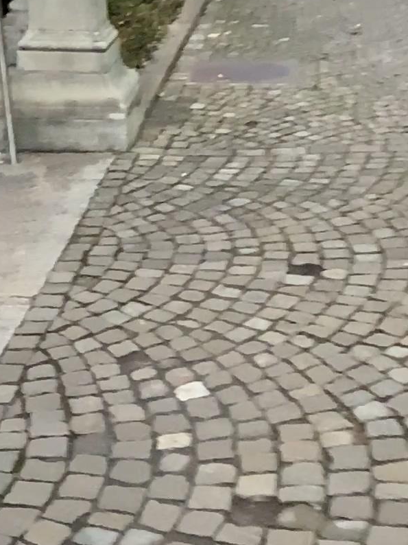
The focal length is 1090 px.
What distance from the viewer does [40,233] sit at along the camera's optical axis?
14.0ft

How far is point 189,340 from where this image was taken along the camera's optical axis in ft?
11.2

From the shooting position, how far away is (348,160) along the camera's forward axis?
16.2 feet

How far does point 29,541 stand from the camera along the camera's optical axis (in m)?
2.49

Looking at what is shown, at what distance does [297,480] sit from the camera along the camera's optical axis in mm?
2662

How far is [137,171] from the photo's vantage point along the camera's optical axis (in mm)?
4912

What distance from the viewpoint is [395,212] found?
437 cm

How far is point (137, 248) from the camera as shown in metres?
4.11

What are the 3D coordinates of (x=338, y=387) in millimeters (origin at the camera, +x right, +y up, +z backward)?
(382, -326, -3085)

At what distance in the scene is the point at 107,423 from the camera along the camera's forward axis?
117 inches
